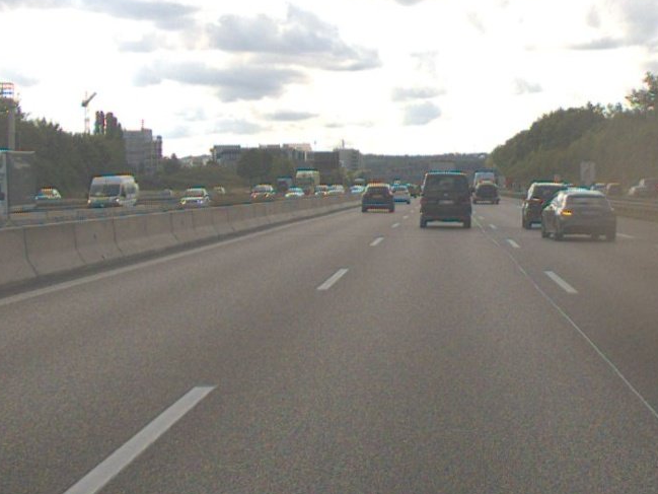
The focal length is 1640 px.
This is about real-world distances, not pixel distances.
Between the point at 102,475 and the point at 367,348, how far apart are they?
22.6 ft

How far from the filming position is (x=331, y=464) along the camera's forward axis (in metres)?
9.18

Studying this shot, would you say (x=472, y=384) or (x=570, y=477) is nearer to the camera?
(x=570, y=477)

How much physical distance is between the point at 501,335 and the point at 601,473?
26.2 ft

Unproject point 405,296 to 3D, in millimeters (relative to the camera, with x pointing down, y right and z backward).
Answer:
(651, 1066, -22730)

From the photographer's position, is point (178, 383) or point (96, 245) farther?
point (96, 245)

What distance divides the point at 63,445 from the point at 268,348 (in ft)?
18.6

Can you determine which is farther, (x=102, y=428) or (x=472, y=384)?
(x=472, y=384)

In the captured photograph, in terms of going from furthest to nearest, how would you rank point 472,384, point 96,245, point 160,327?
point 96,245, point 160,327, point 472,384

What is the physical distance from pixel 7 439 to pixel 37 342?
6332 millimetres

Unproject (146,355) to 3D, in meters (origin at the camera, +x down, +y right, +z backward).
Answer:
(0.91, -1.61, -14.81)

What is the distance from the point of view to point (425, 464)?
29.8ft

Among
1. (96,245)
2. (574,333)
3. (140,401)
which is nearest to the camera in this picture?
(140,401)

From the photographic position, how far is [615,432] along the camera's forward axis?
1018 centimetres

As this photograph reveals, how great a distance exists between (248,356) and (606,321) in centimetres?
535

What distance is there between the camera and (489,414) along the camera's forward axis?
11.0 metres

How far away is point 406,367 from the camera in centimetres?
1374

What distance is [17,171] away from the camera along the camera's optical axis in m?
75.9

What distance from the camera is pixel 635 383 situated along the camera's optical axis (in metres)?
12.6

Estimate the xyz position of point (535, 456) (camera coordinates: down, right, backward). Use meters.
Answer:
(1.14, 1.18, -9.34)

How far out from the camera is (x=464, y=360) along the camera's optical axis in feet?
47.3

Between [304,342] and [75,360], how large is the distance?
7.82 feet

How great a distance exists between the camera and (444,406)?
11.5 metres
